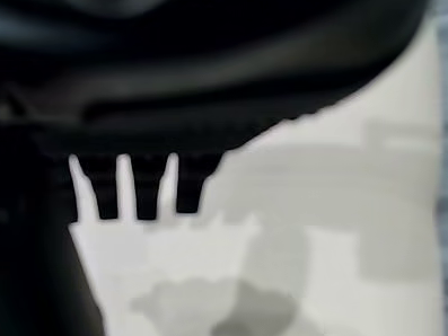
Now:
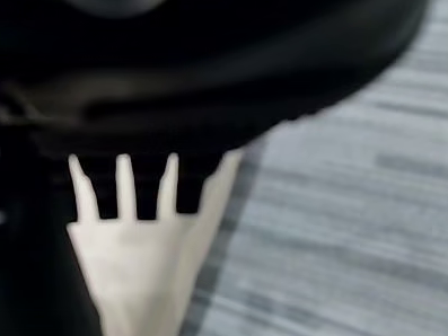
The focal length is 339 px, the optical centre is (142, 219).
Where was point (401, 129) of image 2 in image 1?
out of view
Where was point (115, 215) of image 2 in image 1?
on the gripper
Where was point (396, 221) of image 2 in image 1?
out of view
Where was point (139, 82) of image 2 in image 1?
on the gripper
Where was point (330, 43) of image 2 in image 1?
on the gripper
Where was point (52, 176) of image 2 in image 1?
on the gripper
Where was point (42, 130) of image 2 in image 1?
on the gripper
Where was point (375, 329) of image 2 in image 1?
out of view
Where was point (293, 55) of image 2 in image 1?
on the gripper
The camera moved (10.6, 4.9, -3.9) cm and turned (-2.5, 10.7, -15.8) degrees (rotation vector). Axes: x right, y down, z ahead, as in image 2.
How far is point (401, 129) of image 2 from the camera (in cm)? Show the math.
In image 1: out of view, so can't triangulate
Depth ≈ 78.3 cm
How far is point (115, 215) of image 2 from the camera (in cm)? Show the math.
In image 1: it moves with the camera, so can't triangulate
Depth ≈ 15.1 cm
